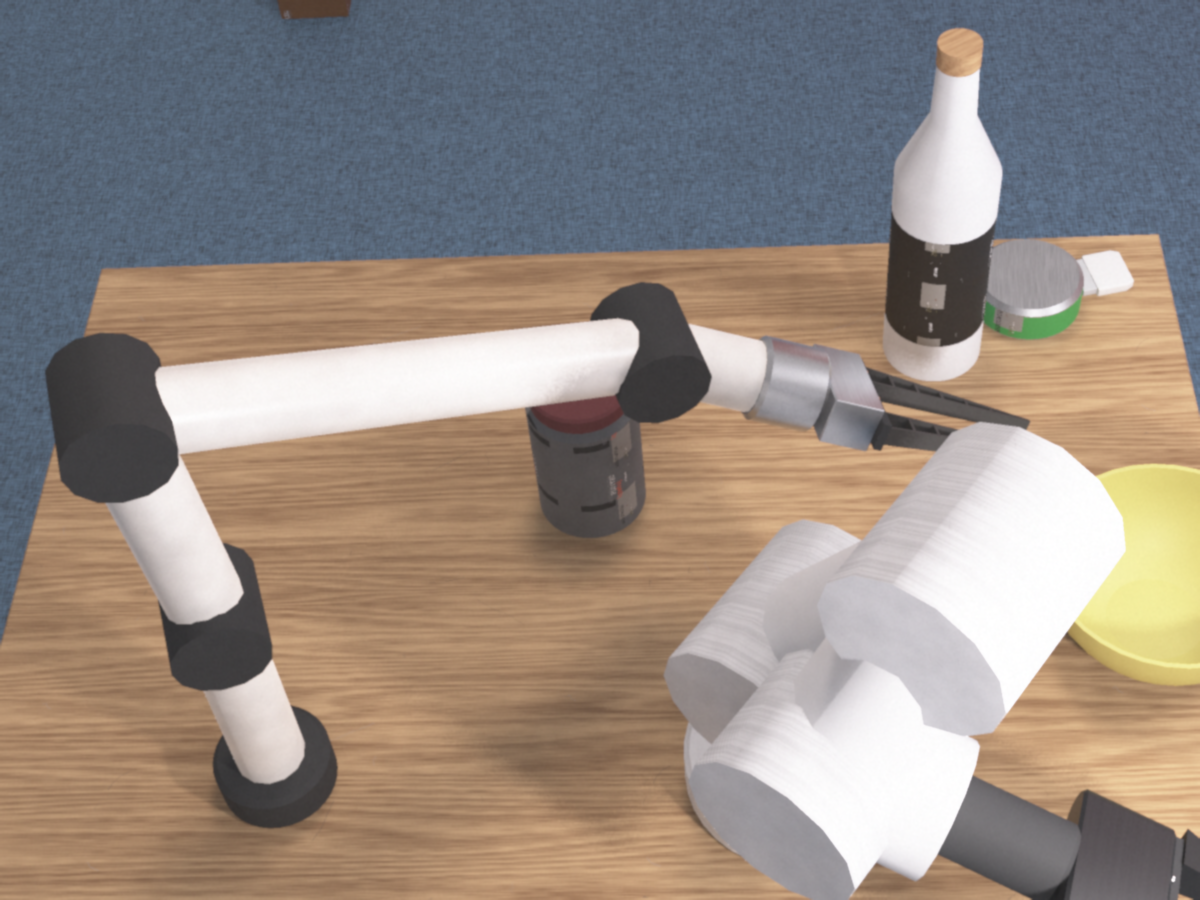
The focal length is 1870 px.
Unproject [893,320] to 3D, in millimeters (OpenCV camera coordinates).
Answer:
(225, -99, 1434)

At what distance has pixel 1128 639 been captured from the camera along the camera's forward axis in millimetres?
1294

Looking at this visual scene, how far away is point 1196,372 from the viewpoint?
7.438 feet

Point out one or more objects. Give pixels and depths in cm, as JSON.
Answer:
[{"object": "jar", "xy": [587, 465], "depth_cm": 131.2}, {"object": "plug", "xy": [1104, 273], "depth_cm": 150.4}]

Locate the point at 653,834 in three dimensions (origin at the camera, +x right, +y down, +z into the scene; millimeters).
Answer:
(35, 253, 1231)

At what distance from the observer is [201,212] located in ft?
8.45

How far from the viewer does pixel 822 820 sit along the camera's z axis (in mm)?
970

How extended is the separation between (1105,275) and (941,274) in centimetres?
20.8

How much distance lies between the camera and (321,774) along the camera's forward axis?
1241mm

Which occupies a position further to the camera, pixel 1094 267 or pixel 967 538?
pixel 1094 267

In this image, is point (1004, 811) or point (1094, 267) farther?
point (1094, 267)

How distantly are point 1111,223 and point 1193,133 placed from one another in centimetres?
21.3

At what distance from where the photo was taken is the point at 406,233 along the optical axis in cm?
251.9

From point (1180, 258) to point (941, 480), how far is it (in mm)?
1573

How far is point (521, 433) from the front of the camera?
1455 millimetres

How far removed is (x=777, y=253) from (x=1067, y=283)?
0.24 m

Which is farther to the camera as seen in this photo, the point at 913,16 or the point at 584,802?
the point at 913,16

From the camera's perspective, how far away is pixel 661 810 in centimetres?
124.2
